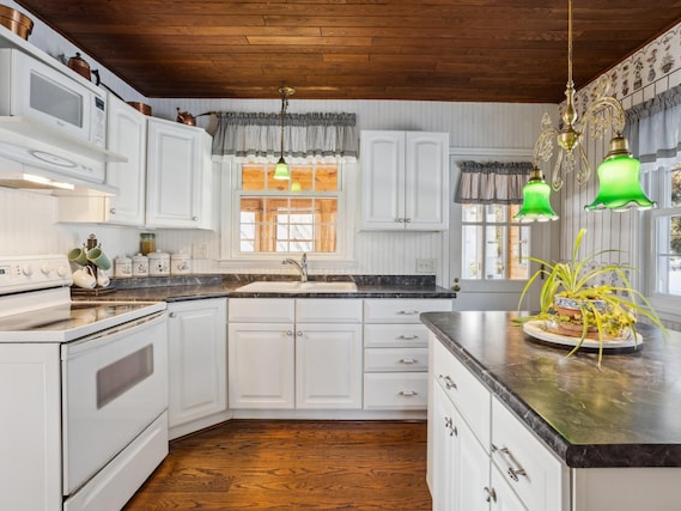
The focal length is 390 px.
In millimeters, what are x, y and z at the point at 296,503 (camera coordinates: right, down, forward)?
(-208, 1179, 1854)

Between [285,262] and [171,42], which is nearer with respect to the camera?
[171,42]

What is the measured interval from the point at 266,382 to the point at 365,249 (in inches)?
51.2

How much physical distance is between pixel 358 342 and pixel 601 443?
2087 millimetres

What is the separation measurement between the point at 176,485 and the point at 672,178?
3239 millimetres

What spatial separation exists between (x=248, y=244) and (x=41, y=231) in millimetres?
1388

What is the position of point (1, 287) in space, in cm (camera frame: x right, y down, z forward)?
(-153, 15, 182)

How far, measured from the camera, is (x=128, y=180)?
8.19ft

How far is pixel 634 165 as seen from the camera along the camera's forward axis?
3.42 feet

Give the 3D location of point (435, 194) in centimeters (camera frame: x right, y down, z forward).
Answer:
(73, -47, 295)

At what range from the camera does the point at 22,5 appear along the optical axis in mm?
2081

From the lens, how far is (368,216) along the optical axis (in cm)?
296

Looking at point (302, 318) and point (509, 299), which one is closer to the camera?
point (302, 318)

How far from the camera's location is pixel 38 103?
1.65 m

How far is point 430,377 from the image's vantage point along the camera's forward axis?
170 cm

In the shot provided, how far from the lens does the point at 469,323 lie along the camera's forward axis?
1520 mm

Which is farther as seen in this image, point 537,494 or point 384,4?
point 384,4

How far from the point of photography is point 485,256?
3.28 m

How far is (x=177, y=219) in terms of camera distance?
9.20ft

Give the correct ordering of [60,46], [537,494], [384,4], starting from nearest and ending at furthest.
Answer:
[537,494] → [384,4] → [60,46]

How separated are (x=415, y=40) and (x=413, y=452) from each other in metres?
2.46

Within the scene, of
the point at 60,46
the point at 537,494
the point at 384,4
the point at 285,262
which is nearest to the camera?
the point at 537,494

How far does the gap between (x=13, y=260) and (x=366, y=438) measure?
7.03ft
